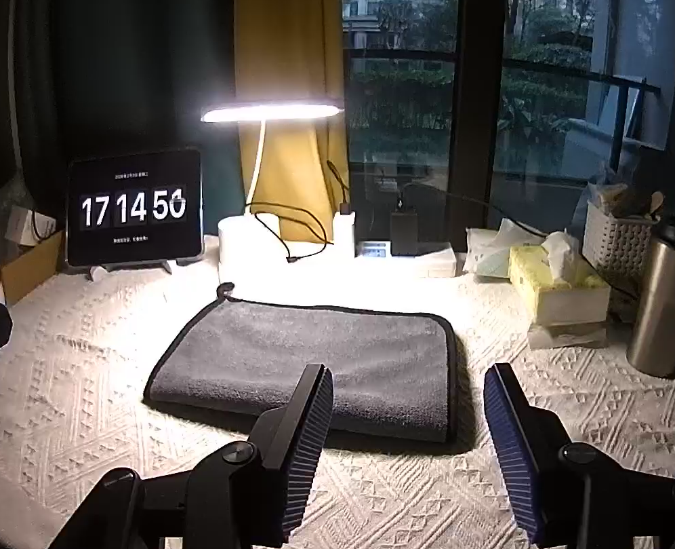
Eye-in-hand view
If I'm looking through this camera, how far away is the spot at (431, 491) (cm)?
It's roughly 27.9 centimeters from the lens.
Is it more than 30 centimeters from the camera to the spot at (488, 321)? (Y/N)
Y
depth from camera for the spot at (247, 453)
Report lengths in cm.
Approximately 8.0 centimeters.
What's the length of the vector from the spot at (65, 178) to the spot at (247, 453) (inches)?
Roughly 30.2 inches.
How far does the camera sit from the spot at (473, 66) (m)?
It's 0.592 meters away.
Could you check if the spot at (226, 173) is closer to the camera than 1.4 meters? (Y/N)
Y
